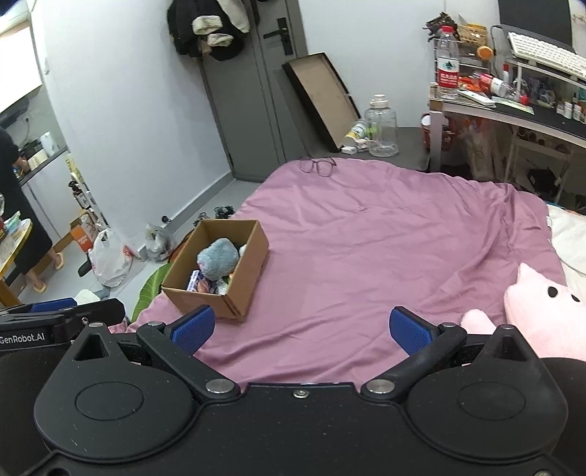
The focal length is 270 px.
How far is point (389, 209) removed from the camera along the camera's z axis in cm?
65.7

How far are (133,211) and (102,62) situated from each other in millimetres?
895

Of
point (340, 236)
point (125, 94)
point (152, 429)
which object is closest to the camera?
point (152, 429)

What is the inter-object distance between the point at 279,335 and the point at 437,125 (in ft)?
2.426

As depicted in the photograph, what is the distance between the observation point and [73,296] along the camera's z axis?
1.319 metres

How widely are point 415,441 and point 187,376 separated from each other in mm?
54

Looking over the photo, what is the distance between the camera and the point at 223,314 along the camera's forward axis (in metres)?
0.484

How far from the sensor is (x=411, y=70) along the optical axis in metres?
0.953

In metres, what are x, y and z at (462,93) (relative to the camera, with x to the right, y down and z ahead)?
(0.487, -0.449, 0.633)

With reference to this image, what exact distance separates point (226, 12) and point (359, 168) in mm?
1061

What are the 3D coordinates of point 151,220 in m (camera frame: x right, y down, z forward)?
(-0.910, -0.126, 1.489)

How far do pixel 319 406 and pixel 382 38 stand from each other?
4.274ft

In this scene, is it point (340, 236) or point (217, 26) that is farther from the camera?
point (217, 26)

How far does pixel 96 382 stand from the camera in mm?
46

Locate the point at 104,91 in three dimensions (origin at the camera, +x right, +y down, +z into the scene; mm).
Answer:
(-1022, -779, 983)

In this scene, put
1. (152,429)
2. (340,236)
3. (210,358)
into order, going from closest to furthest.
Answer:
(152,429) < (210,358) < (340,236)

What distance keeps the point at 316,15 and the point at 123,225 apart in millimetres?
1517

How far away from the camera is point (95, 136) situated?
1.040 metres

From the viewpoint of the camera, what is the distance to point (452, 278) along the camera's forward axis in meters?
0.442

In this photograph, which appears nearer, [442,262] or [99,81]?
[442,262]

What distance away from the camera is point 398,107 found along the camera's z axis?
1109mm

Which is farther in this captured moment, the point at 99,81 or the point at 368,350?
the point at 99,81

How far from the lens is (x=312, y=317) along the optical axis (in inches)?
18.64
